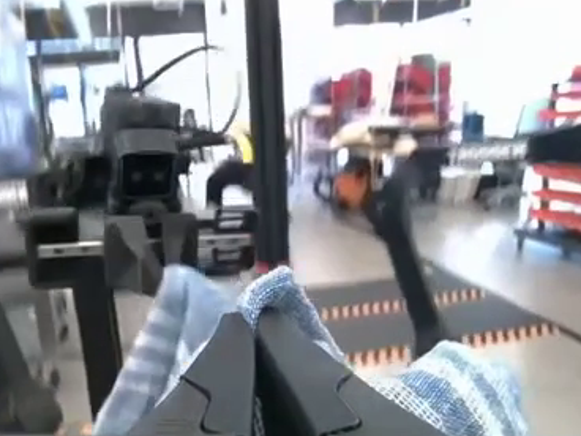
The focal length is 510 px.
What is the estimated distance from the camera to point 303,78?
4.922 m

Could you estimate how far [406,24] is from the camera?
4.739m

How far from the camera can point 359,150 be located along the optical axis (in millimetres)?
4830

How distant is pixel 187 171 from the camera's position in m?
0.419

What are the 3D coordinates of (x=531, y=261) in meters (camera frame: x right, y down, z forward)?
(1.686, 0.319, 3.929)

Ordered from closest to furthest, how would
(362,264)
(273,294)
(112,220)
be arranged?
(273,294), (112,220), (362,264)

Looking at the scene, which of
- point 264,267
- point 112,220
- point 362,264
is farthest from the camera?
point 362,264

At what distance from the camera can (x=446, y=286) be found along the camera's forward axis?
3.411 meters

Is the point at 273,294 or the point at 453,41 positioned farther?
the point at 453,41

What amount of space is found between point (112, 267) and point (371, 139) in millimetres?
4530

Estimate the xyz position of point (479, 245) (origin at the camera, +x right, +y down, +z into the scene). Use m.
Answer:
(1.472, 0.229, 4.342)

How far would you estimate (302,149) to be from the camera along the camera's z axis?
16.610 ft

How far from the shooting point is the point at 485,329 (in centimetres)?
284.4

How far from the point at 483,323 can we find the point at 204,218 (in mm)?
2773

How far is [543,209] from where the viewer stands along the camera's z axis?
3.983 meters

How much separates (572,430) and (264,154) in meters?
1.968

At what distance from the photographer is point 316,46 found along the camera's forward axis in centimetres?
485.0

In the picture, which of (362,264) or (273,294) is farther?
(362,264)

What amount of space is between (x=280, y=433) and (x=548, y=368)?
8.974 feet

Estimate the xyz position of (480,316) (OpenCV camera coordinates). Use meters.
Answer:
(1.034, 0.553, 2.997)

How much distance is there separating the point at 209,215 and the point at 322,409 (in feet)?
1.228

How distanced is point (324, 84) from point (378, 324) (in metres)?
2.722
